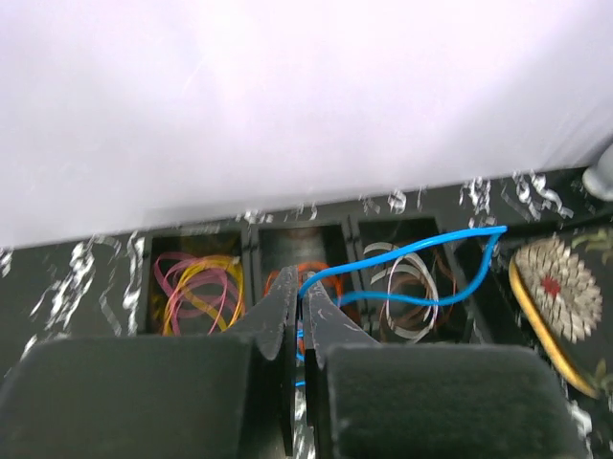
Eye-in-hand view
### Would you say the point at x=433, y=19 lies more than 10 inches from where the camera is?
Yes

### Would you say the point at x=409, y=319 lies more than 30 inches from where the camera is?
No

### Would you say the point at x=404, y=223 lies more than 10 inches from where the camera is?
Yes

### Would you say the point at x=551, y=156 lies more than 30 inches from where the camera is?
No

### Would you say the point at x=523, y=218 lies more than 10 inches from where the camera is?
Yes

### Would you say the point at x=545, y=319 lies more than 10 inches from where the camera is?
Yes

